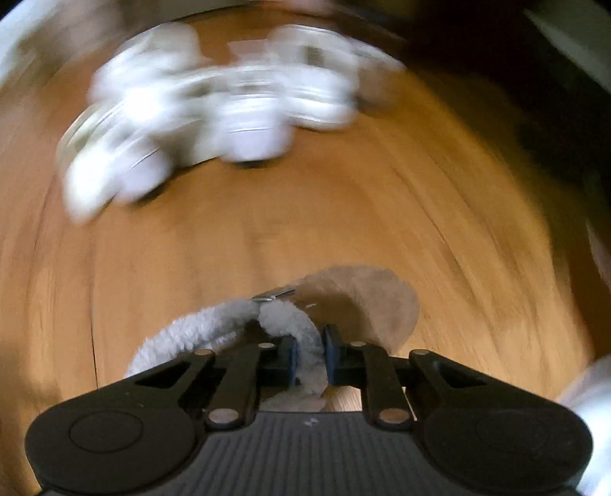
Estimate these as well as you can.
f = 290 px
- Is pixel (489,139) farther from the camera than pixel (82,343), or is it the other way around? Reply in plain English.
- Pixel (489,139) is more distant.
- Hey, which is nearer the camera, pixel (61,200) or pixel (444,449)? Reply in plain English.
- Pixel (444,449) is nearer.
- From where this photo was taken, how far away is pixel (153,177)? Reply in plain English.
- Roughly 0.312 metres from the viewpoint.
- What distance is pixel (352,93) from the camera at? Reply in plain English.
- Somewhere near 0.396 metres.
